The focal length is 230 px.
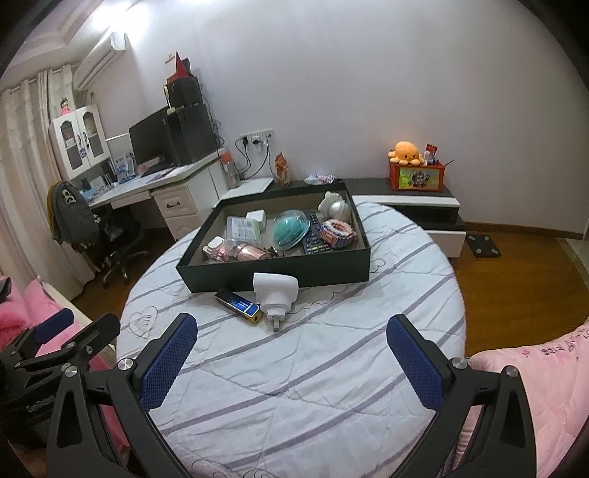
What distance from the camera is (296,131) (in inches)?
51.91

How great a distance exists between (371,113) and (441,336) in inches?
53.66

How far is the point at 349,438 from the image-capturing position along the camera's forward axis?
14.5cm

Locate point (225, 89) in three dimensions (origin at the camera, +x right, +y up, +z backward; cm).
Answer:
(-44.0, 110.5, -119.8)

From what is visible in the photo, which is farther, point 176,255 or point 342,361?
point 176,255

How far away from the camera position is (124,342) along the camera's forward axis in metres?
0.27

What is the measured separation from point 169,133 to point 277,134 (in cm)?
70.3

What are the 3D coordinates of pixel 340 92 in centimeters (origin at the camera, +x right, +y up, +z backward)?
(30.2, 96.5, -109.7)

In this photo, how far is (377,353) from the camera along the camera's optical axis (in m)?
0.21

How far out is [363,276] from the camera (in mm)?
295

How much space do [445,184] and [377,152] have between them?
0.55 m

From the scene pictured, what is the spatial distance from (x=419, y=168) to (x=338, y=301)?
1.16m

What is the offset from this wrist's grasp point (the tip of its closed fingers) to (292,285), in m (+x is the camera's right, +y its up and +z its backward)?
(0.001, -0.004, -0.143)

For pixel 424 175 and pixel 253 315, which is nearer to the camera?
pixel 253 315

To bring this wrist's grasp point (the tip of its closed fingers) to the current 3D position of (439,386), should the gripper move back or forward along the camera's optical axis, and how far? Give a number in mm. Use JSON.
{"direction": "back", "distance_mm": 73}

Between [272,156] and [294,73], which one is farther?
[272,156]

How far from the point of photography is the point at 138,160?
1.49 meters

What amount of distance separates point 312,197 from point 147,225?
7.952 feet

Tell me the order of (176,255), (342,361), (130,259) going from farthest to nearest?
(130,259), (176,255), (342,361)

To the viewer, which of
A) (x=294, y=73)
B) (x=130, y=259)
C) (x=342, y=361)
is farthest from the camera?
(x=130, y=259)

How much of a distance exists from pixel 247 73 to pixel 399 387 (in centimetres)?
163.9

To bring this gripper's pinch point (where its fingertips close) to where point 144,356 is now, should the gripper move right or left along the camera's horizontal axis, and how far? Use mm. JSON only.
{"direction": "left", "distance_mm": 59}

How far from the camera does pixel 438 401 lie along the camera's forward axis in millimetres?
54

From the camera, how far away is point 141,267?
69.22 inches

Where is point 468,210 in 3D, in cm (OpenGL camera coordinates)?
(133.1, 31.7, -129.8)

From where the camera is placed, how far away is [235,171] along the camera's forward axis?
1.49m

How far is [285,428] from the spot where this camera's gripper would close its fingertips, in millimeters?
131
